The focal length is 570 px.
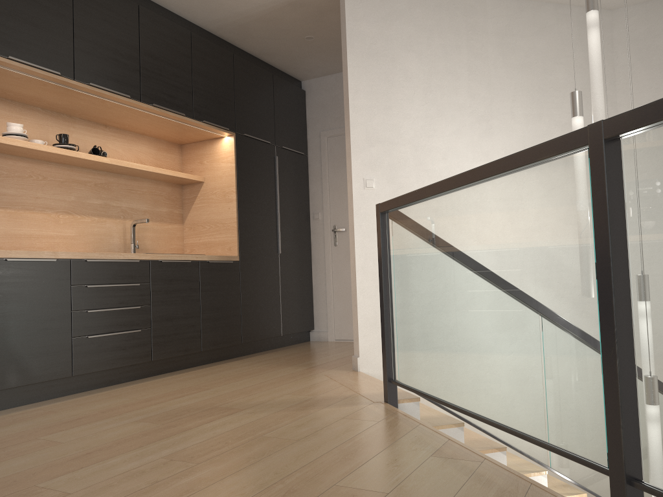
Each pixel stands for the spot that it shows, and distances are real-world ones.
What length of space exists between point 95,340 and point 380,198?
2.05 m

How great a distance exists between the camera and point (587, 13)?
9.69 feet

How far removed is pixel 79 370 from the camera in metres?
3.42

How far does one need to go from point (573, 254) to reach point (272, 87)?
4.33m

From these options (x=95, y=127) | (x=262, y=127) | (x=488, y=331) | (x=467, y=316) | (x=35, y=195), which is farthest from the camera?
(x=262, y=127)

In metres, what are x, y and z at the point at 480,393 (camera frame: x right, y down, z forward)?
(0.53, 0.52, 2.06)

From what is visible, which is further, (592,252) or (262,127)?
(262,127)

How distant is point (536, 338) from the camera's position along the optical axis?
1.74m

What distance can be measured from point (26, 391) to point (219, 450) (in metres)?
1.61

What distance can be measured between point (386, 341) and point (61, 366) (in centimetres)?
190

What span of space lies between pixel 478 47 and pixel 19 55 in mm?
3047

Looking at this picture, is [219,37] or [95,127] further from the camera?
[219,37]

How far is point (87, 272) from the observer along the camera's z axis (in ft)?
11.5

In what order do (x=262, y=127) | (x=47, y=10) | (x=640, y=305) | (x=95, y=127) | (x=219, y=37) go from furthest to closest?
(x=262, y=127) > (x=219, y=37) > (x=95, y=127) > (x=47, y=10) > (x=640, y=305)

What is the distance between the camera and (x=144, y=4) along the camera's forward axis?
4.11 meters

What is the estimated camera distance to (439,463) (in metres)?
1.92

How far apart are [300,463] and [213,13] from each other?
3.61 m

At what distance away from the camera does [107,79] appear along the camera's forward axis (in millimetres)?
3719

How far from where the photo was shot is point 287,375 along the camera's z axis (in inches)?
151

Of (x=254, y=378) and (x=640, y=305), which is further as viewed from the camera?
(x=254, y=378)

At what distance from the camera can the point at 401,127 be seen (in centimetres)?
403

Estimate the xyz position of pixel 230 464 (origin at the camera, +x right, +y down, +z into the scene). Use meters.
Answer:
(-0.35, 0.75, 2.00)

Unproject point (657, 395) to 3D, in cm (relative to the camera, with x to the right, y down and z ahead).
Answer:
(75, 34, 132)
